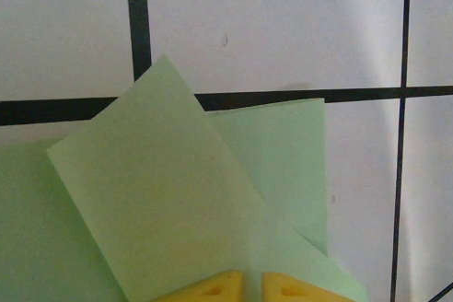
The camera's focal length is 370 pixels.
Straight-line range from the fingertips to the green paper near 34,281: 5.0 cm.
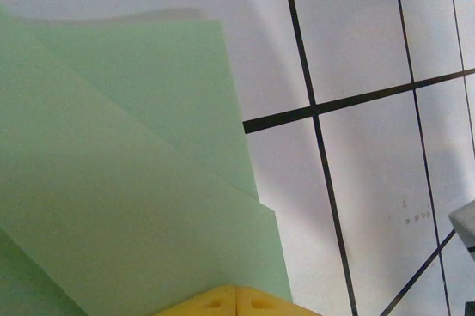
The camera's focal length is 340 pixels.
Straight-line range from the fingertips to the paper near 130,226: 3.8 cm.
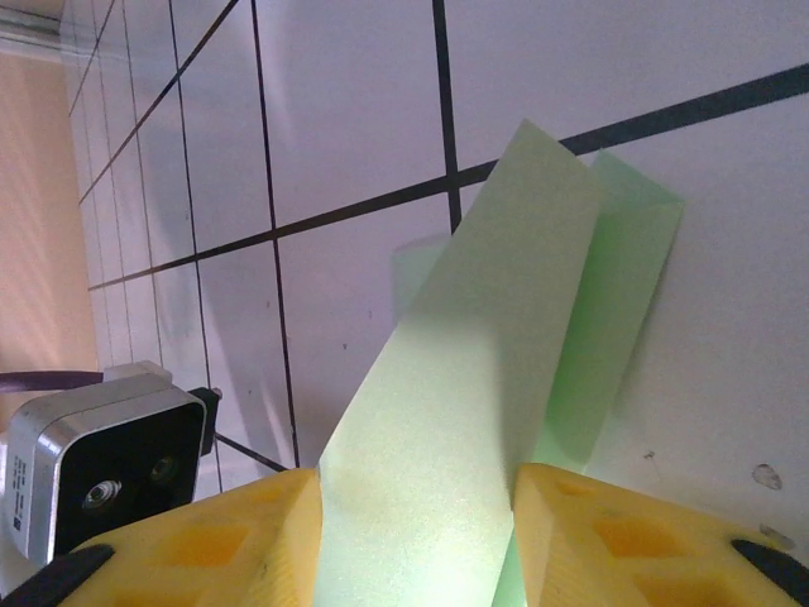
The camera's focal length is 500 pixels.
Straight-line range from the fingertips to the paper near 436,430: 1.4 cm.
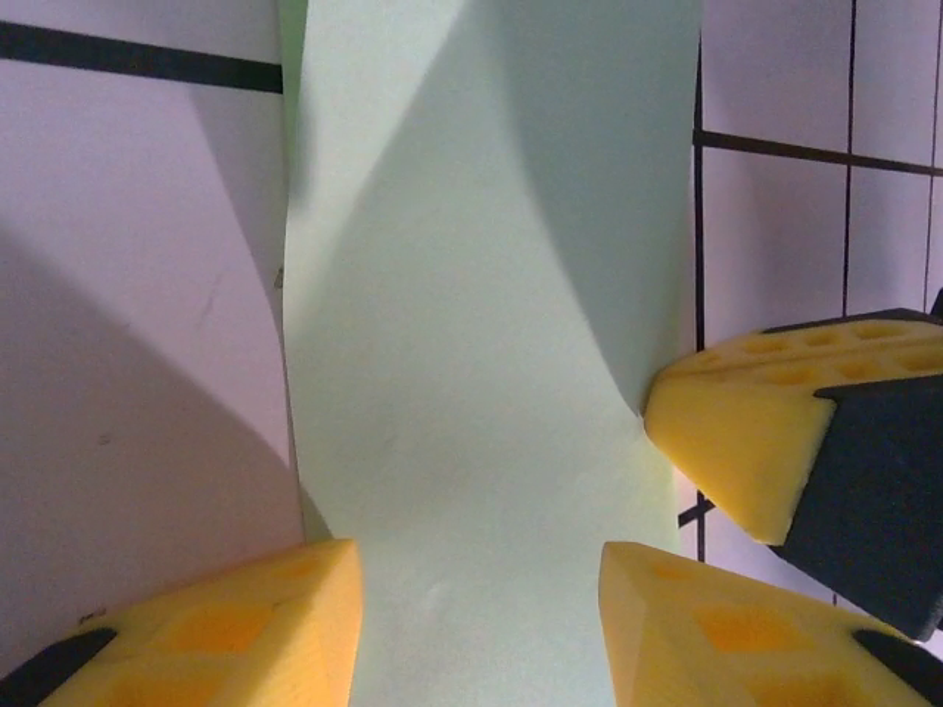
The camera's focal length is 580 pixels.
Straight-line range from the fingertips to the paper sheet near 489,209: 6.3 cm.
